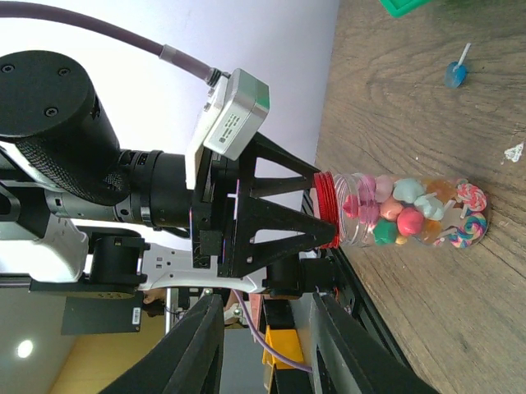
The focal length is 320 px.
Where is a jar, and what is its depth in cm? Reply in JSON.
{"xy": [384, 209], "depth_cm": 25.6}
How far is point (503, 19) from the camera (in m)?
0.26
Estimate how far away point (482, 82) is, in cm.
27.3
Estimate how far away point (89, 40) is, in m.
0.64
